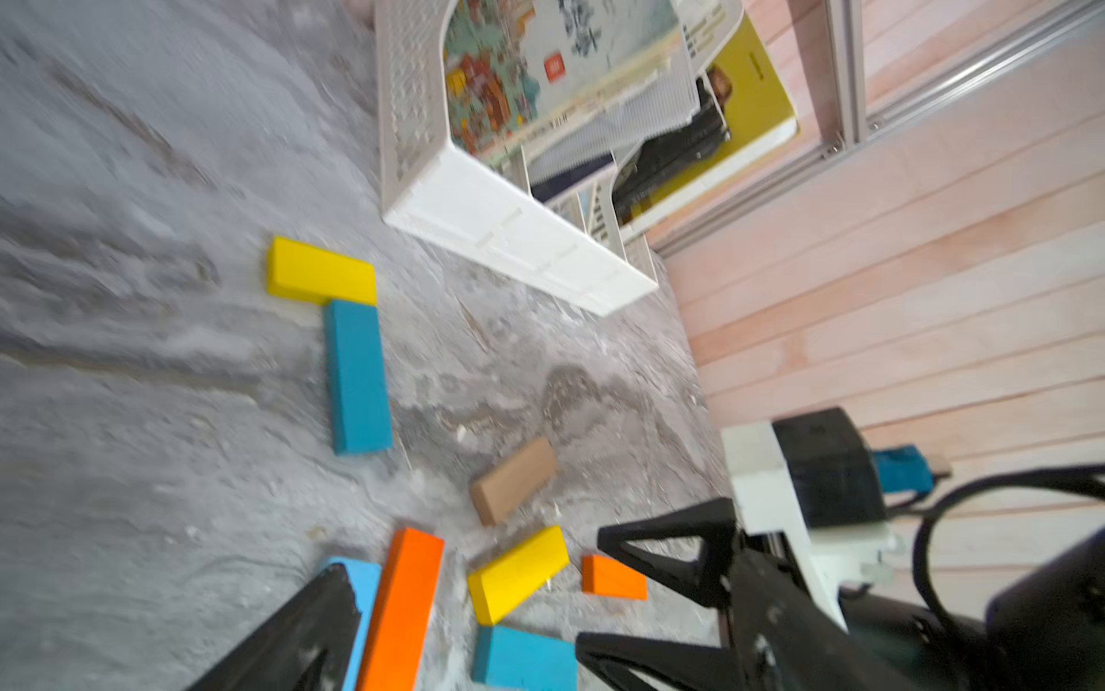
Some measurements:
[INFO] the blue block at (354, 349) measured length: 3.5 in
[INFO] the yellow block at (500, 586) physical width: 1.3 in
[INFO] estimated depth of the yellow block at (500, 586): 10.4 in
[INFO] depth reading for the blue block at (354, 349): 9.5 in
